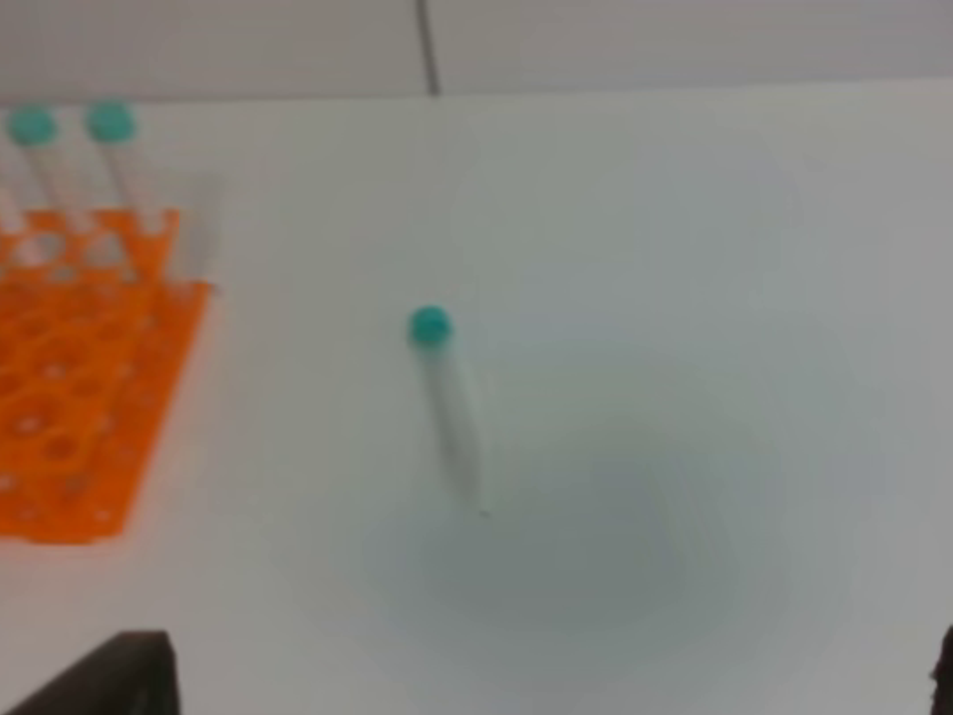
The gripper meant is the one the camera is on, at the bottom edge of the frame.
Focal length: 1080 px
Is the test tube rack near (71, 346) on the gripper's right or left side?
left

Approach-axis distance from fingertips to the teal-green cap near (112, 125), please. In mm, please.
406 millimetres

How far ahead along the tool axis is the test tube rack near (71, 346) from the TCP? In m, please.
0.358 metres

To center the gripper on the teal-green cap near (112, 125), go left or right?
left

